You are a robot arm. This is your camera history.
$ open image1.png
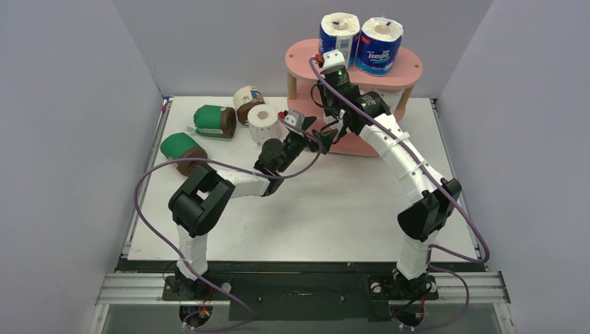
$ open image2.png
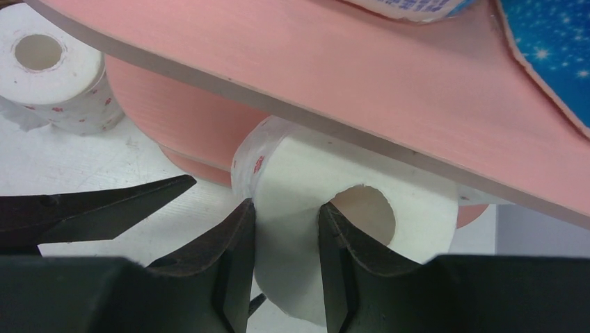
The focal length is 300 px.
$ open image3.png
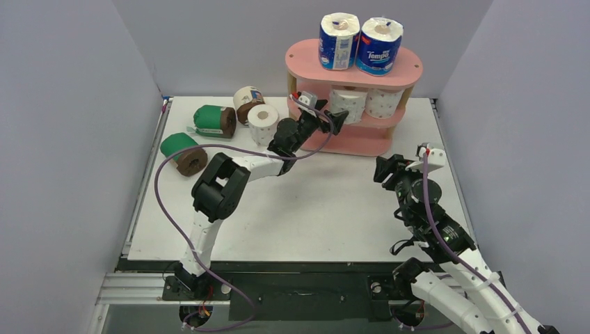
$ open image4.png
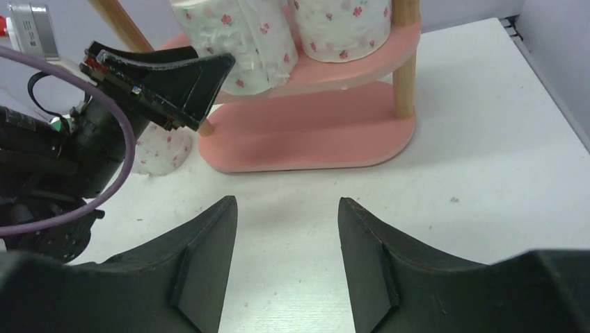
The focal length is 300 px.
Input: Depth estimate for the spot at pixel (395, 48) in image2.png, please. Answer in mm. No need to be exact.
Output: Around 105 millimetres.
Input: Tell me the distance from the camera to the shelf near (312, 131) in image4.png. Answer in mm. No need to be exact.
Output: Its depth is about 516 millimetres.
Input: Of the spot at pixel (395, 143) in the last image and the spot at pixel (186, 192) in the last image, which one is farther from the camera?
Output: The spot at pixel (186, 192) in the last image lies farther out.
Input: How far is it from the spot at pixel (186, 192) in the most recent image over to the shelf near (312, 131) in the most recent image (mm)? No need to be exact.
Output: approx 259 millimetres
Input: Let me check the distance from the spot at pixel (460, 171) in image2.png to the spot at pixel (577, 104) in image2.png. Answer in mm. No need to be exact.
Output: About 50 millimetres apart.
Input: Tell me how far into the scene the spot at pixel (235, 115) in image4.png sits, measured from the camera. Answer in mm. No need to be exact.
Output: Estimated at 590 millimetres.
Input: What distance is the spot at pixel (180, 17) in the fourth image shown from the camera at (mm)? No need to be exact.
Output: It's roughly 290 millimetres from the lens.
